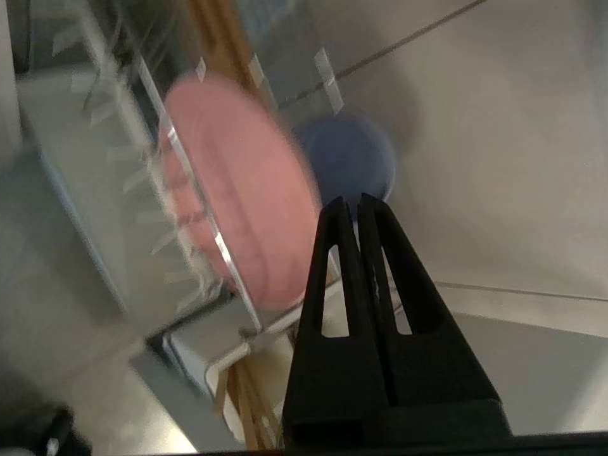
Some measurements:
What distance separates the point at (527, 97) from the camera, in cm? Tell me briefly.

37.6 centimetres or so.

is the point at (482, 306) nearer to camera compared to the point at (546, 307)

No

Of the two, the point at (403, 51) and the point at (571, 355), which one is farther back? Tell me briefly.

I'd go with the point at (403, 51).

